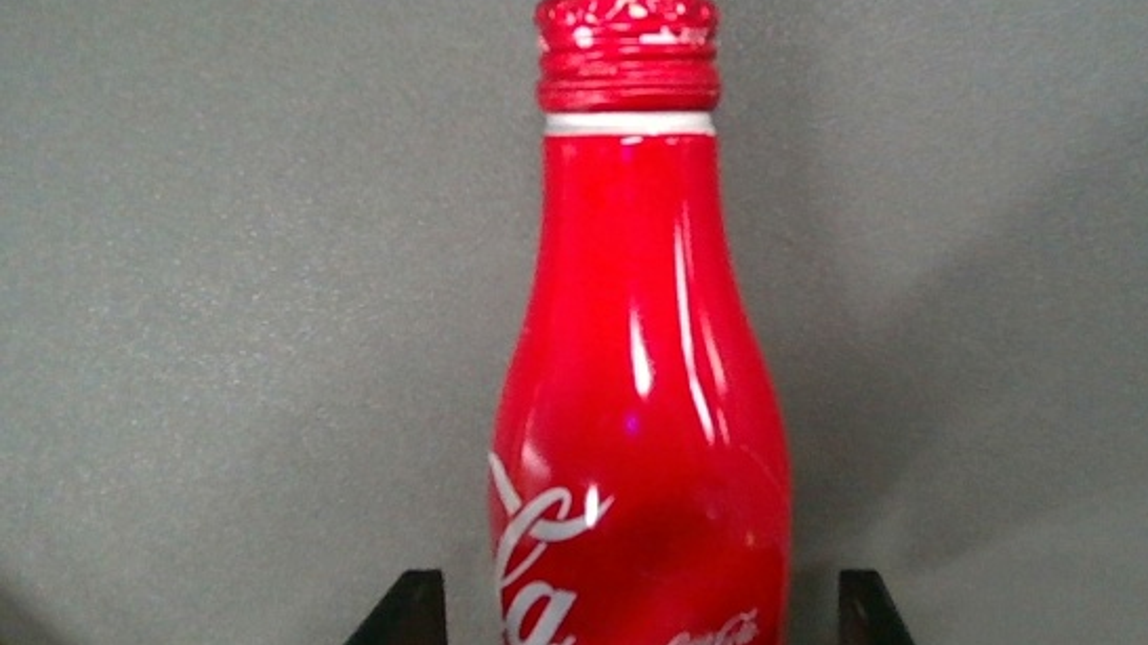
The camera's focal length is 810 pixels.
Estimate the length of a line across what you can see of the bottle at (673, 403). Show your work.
Physical size ≈ 4.2 cm
Endpoints: (501, 403), (774, 403)
Apparent size = 774 - 501 = 273 px
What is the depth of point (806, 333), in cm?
15.8
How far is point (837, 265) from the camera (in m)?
0.155
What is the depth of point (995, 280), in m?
0.155
